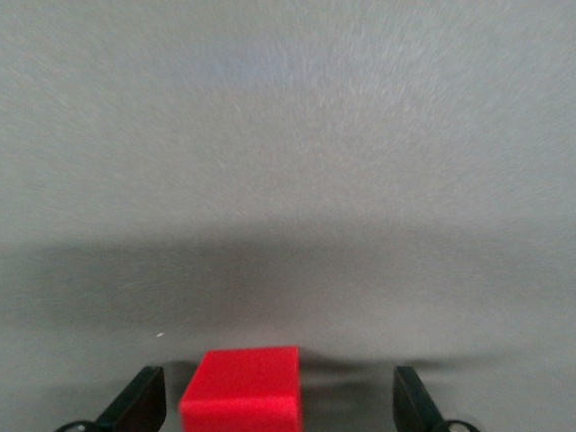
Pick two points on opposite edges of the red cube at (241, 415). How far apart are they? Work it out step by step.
True size ≈ 3.4 cm
Opposite edges: (181, 415), (301, 415)
Size in pixels = 301 - 181 = 120 px
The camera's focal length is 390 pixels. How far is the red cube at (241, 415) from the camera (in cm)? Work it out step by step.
Distance = focal length · true size / size in pixels = 390 · 3.4 / 120 = 11.1 cm
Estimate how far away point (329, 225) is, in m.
0.138
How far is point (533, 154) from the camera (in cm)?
13.5
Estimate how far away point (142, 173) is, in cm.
13.5
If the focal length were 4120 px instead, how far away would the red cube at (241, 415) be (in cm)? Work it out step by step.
Distance = focal length · true size / size in pixels = 4120 · 3.4 / 120 = 116.7 cm
